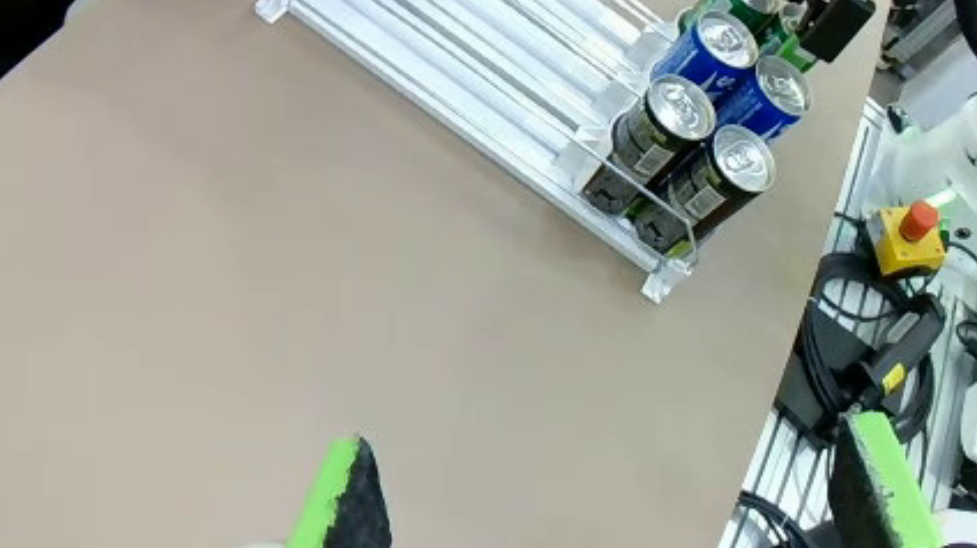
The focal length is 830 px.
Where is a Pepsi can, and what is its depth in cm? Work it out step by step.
Position in the image: (715, 51)
Edge pixels: (681, 36), (738, 79)
Apparent size = √((738 − 681)² + (79 − 36)²) = 71 px
True size ≈ 5.1 cm
Depth = focal length × true size ÷ apparent size = 830 × 5.1 ÷ 71 = 59.6 cm
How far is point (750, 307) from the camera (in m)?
0.66
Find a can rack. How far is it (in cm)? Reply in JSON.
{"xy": [514, 42], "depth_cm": 67.9}
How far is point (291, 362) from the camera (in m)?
0.49
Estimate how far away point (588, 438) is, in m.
0.55
